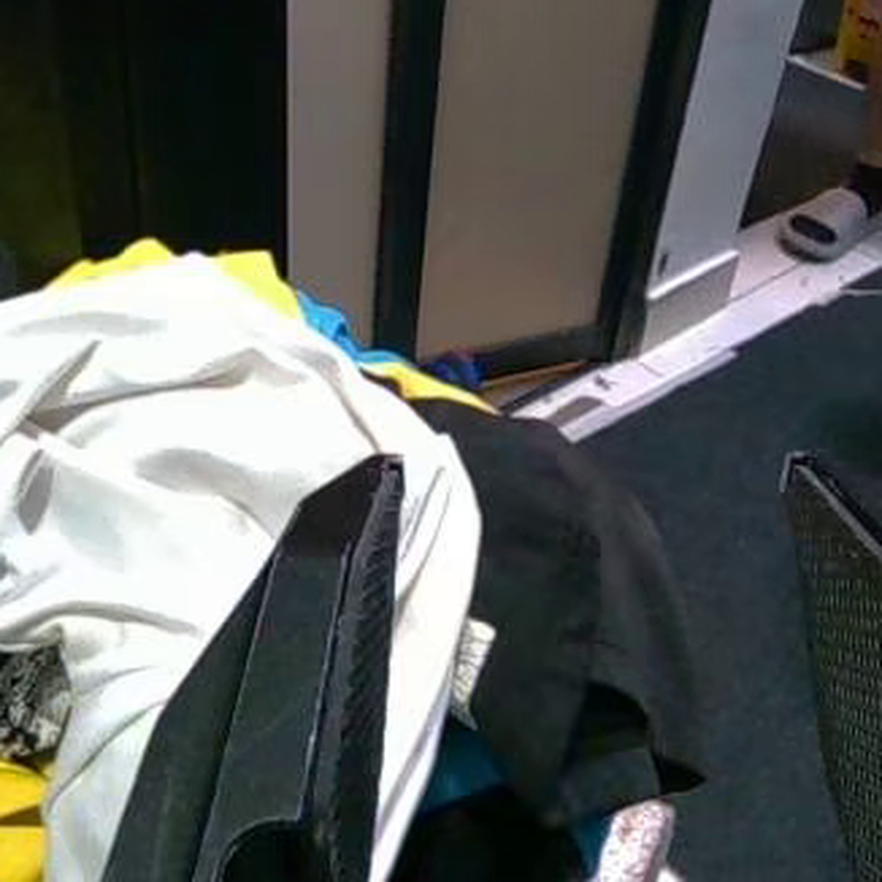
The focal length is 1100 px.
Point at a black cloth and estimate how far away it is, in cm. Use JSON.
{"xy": [588, 693], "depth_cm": 30.4}
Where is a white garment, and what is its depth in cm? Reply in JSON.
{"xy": [77, 472], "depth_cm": 27.6}
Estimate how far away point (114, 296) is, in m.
0.311
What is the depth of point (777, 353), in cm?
140.5
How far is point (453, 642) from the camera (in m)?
0.272
